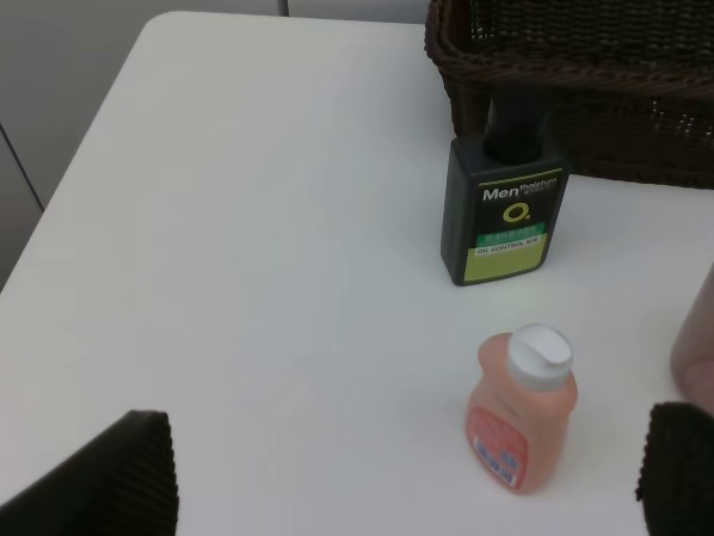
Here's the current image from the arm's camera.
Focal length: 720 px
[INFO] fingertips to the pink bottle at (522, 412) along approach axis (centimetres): 18.0
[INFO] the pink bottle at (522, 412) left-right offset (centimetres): 6.1 right
